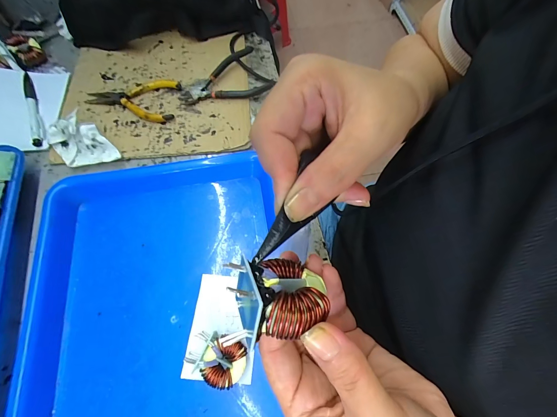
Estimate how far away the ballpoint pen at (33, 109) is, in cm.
36.4
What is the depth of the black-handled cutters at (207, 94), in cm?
38.6
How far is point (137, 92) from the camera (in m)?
0.369
